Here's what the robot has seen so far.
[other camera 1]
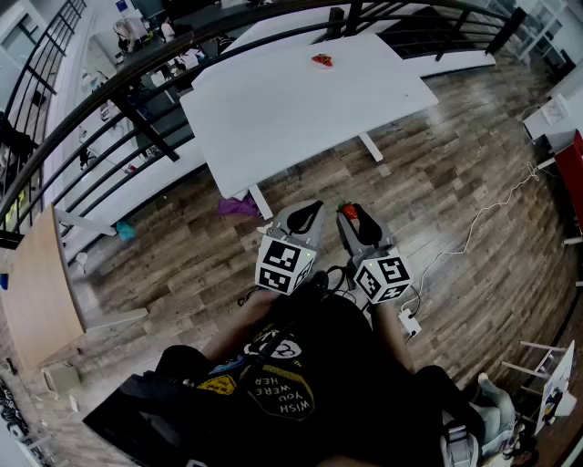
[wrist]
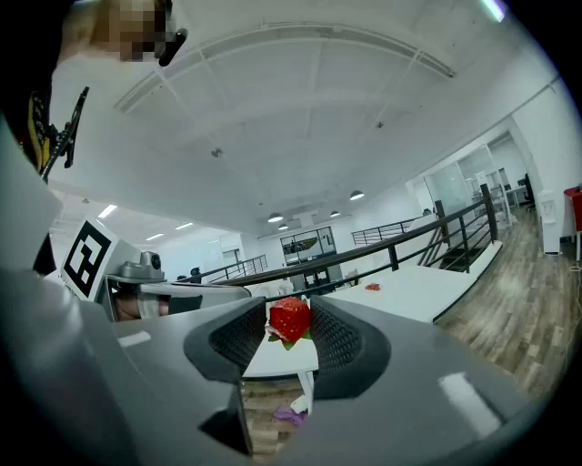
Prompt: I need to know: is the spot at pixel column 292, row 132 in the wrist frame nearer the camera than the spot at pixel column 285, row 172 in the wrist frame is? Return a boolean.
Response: true

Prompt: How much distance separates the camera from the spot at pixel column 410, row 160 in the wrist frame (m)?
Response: 3.01 m

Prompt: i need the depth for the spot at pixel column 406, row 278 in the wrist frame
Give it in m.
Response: 0.76 m

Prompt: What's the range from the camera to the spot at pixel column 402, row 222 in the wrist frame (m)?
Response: 4.34 m

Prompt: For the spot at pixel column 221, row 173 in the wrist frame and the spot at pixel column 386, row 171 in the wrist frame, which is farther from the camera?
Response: the spot at pixel column 386, row 171 in the wrist frame

